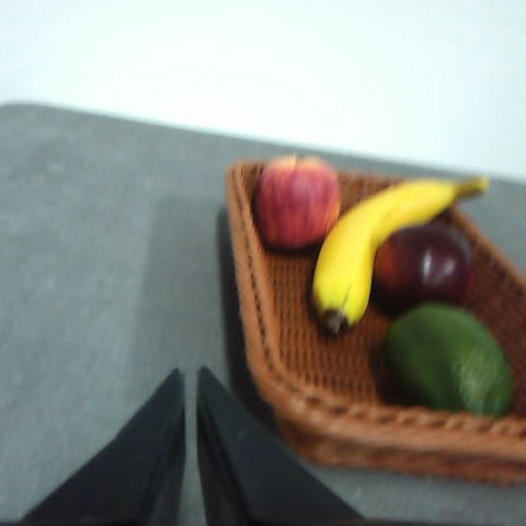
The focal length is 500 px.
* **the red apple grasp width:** 0.067 m
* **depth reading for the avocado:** 0.253 m
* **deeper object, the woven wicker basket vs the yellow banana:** the yellow banana
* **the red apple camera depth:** 0.380 m
